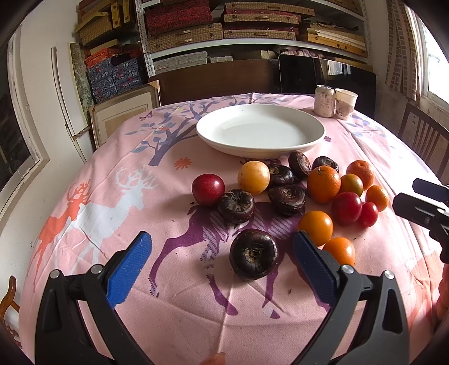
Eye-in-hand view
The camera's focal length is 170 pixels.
In terms of distance to the camera, between the empty white plate and the cherry tomato the larger belongs to the empty white plate.
The physical width of the yellow plum located at 254,177 comes out to 1.5 inches.
The red plum located at 208,189 has a width of 1.5 inches.
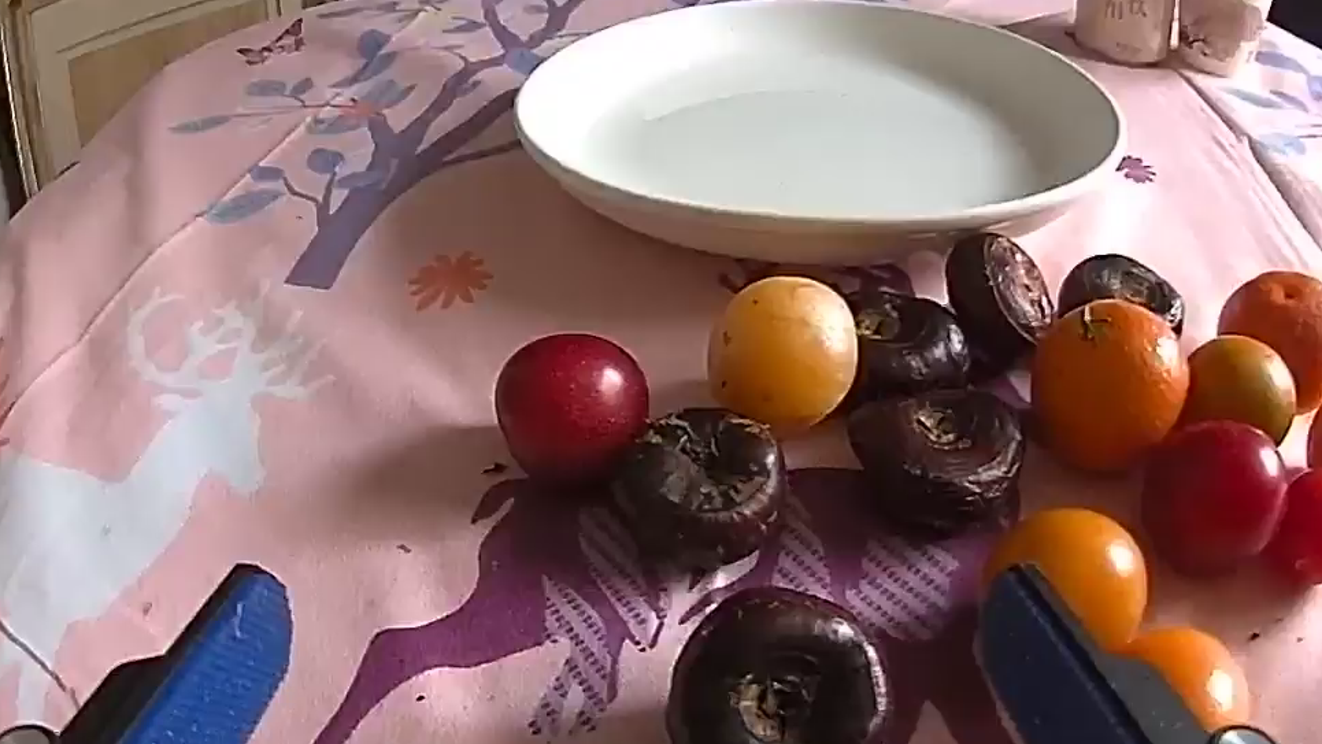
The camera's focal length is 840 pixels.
In terms of distance to the camera, between the empty white plate and the dark red plum the larger belongs to the empty white plate.
The physical width of the yellow fruit comes out to 1.5 inches.
The dark red plum has a width of 1.5 inches.
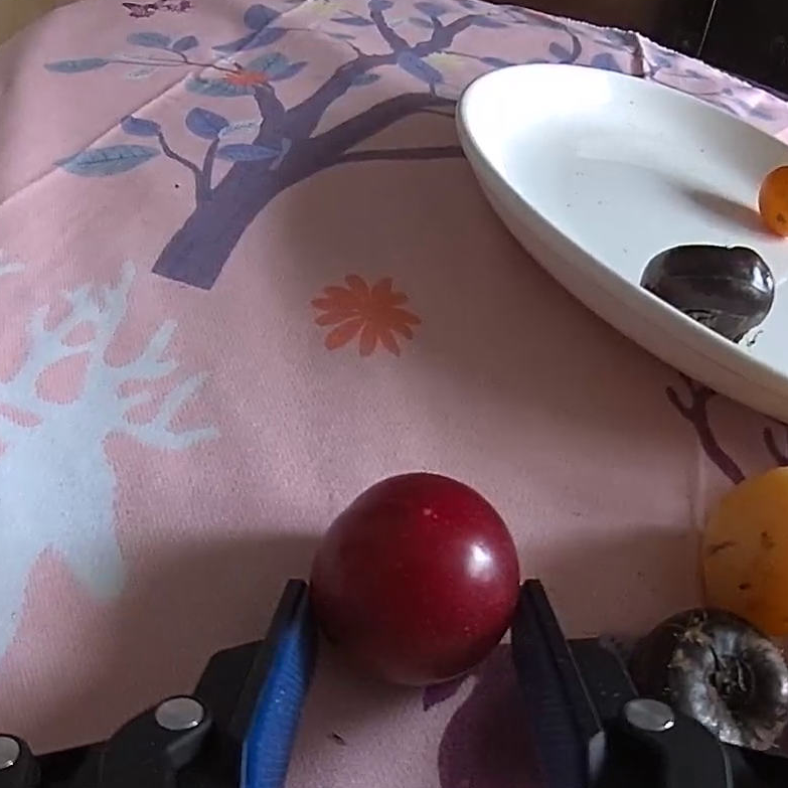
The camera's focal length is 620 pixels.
In terms of distance to the camera, between the dark red plum and the table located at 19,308 the larger belongs to the table.
